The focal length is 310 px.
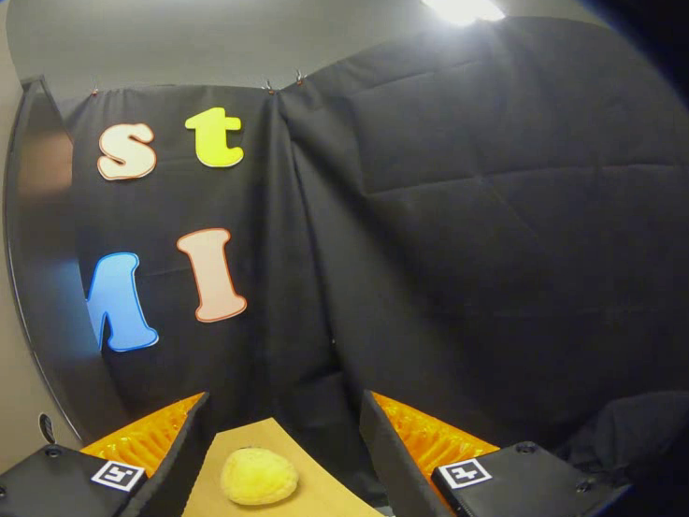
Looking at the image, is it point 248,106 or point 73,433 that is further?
point 248,106

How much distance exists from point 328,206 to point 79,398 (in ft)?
2.634

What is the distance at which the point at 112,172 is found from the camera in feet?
2.083

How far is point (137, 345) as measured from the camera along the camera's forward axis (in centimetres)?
62.8

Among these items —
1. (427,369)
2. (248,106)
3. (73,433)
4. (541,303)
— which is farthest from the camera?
(248,106)

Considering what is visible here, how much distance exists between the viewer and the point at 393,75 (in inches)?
29.81

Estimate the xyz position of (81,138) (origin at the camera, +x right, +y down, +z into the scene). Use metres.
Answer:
(-0.744, -0.434, 0.562)

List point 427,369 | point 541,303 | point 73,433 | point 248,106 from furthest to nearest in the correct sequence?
point 248,106 → point 427,369 → point 541,303 → point 73,433

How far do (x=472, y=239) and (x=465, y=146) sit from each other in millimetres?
257

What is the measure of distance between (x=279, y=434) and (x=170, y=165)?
952 mm

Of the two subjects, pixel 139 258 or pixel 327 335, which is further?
pixel 327 335

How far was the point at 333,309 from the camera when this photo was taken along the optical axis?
2.754 ft

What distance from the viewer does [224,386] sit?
29.91 inches

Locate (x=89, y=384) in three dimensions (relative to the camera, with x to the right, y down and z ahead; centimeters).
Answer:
(-41.0, 23.7, 31.6)

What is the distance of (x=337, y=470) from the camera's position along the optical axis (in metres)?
0.806

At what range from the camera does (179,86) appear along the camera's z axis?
784 mm

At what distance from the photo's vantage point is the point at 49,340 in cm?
22.0

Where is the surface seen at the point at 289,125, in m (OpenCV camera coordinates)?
(-0.175, -0.542, 0.964)

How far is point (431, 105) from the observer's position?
27.25 inches

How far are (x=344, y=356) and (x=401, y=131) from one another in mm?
729

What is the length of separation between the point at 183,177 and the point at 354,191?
51.3 centimetres

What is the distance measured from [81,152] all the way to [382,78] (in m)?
0.944

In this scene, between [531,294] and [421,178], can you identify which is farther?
[421,178]
